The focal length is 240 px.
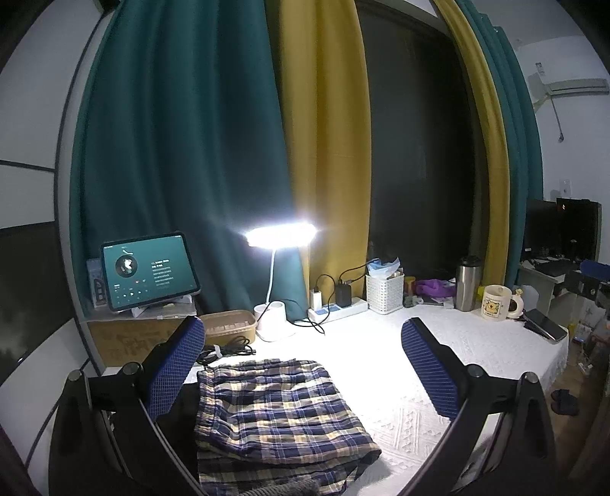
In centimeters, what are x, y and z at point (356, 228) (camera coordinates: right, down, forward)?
(15.6, -6.8, 68.5)

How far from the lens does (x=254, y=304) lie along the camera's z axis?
660 millimetres

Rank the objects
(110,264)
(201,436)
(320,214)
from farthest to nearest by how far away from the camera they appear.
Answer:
(320,214)
(110,264)
(201,436)

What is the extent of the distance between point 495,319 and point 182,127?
1.011 metres

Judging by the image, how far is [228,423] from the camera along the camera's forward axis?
259mm

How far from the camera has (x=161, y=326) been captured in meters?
0.434

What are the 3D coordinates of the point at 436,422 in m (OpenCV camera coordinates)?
(0.219, 0.283, 0.262)

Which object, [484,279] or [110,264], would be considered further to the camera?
[484,279]

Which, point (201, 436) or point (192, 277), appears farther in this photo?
point (192, 277)

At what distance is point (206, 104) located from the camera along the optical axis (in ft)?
1.589

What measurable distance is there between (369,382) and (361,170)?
54.6 centimetres

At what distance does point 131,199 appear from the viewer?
1.653 feet

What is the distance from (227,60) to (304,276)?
2.152 ft

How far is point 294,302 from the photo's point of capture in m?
0.675

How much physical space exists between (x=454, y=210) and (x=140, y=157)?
1.173 metres

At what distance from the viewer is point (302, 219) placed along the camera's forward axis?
569 mm

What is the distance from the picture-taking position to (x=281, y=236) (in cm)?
50.3
